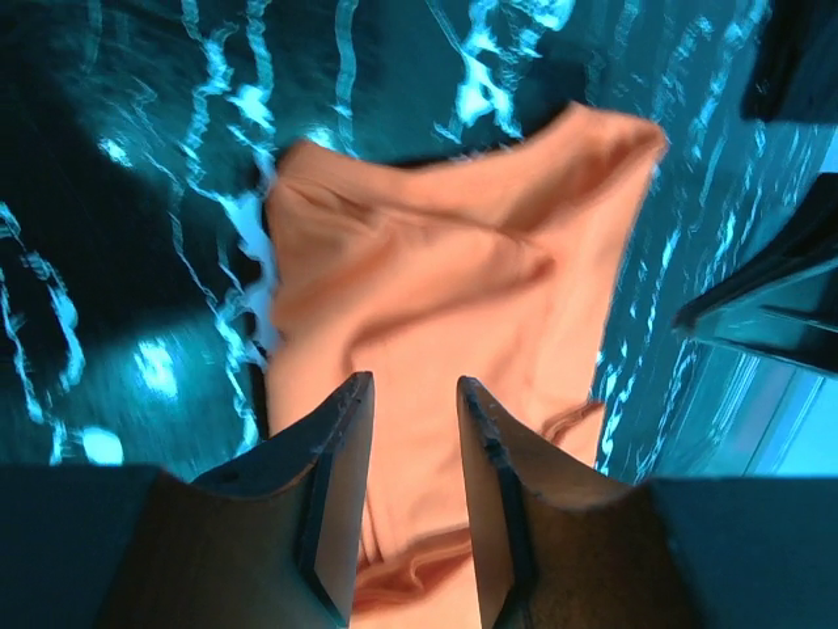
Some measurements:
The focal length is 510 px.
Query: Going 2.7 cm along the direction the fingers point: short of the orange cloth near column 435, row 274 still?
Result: yes
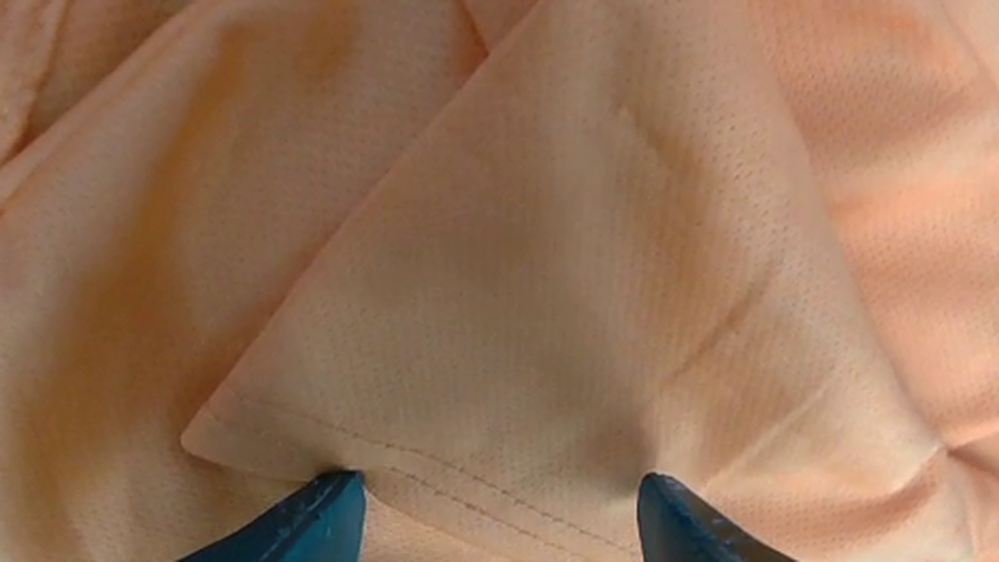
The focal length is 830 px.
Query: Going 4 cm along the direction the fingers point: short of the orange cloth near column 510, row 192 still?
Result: no
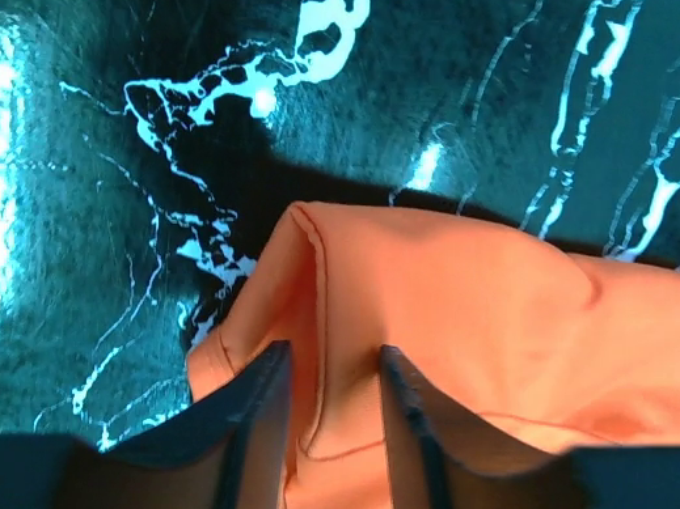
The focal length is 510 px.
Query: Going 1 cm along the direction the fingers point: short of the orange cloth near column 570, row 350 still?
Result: yes
